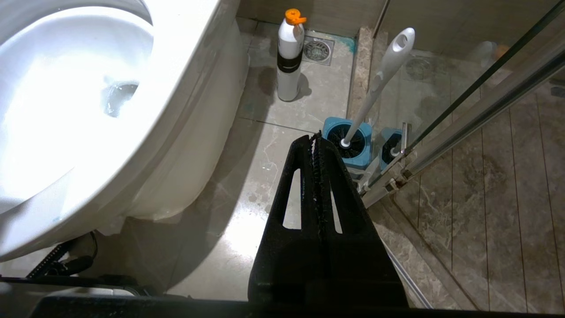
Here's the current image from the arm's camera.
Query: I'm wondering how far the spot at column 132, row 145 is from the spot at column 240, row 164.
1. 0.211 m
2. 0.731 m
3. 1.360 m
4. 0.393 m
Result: 4
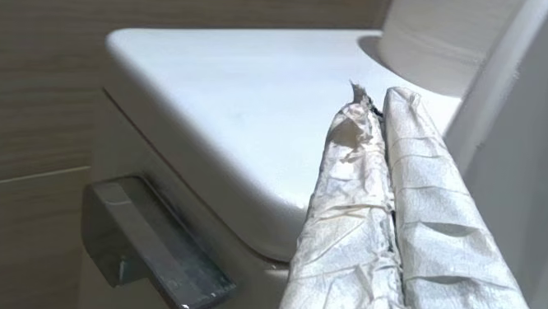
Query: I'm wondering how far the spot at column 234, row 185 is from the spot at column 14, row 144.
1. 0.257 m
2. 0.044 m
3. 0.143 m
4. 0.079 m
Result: 1
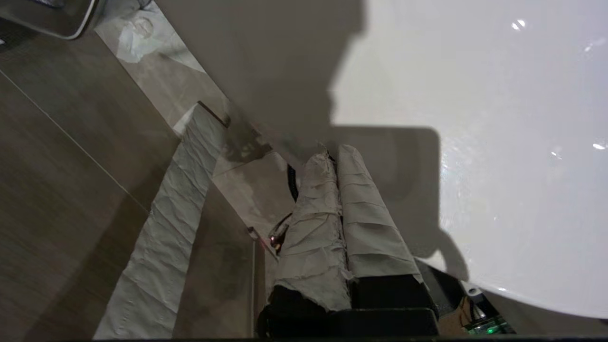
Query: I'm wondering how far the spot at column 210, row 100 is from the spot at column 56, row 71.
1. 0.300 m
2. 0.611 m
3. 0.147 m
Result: 1
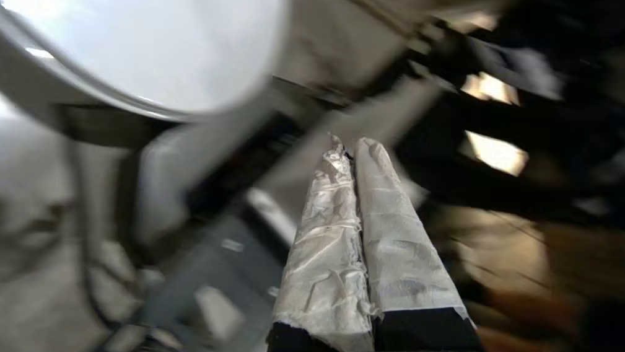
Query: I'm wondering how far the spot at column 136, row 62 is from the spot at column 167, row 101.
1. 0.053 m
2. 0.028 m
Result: 1
